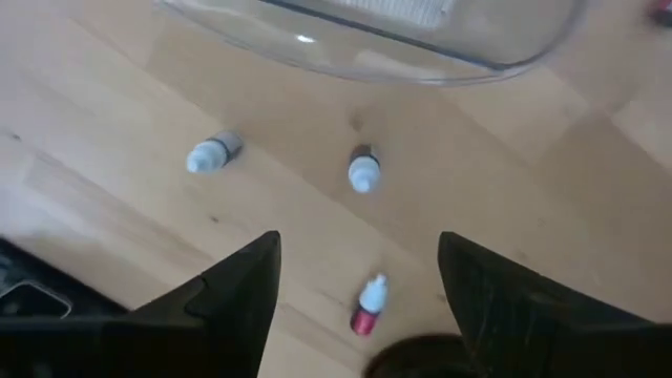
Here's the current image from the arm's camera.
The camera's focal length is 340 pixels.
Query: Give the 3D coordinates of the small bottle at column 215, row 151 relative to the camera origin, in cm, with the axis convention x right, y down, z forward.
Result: [-6.6, -1.9, 18.6]
